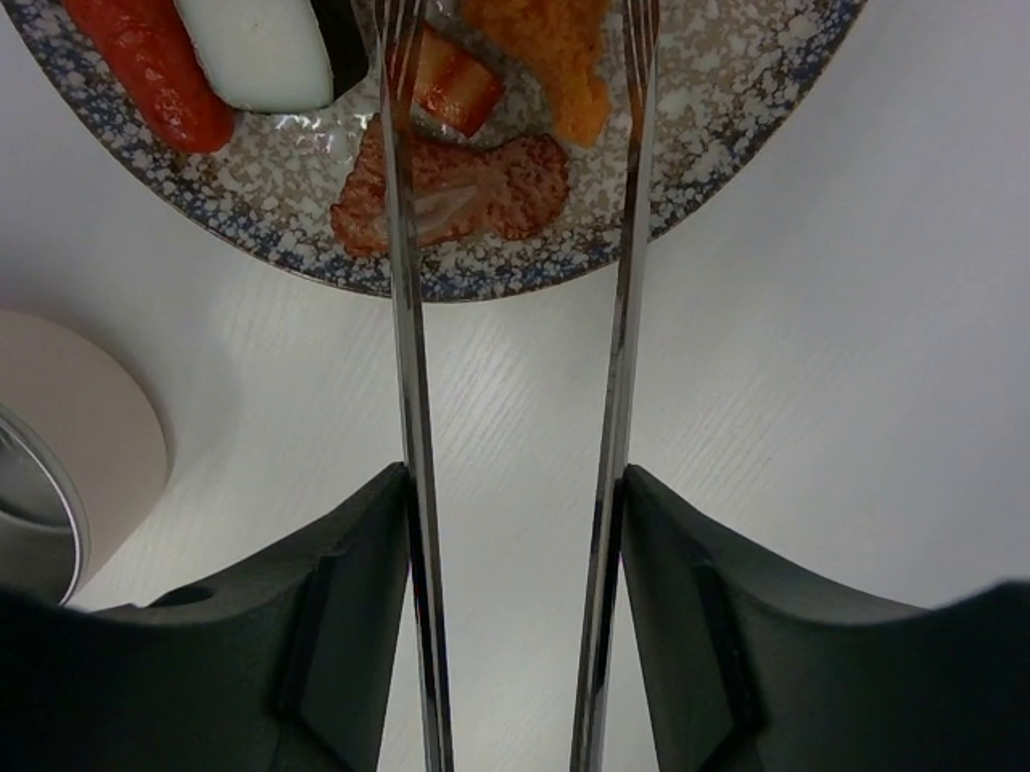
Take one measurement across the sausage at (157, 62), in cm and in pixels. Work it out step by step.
Physical size ≈ 2.4 cm
Endpoints: (124, 87), (188, 41)
Size in pixels = √((188 - 124)² + (87 - 41)²) = 79 px
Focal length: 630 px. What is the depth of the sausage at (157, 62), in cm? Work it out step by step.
Distance = focal length × physical size / size in pixels = 630 × 2.4 / 79 = 19.1 cm
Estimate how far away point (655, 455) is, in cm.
26.7
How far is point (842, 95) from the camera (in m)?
0.208
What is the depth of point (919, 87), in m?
0.206
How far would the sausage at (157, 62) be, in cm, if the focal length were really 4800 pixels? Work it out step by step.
Distance = focal length × physical size / size in pixels = 4800 × 2.4 / 79 = 145.8 cm
